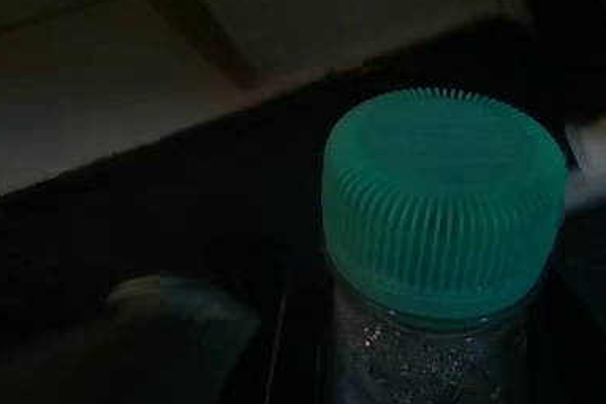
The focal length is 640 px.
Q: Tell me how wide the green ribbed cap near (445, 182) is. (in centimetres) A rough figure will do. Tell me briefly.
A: The true width of the green ribbed cap near (445, 182) is 3cm.
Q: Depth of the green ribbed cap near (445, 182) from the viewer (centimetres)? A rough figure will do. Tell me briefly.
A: From the lens, the green ribbed cap near (445, 182) is about 7cm away.
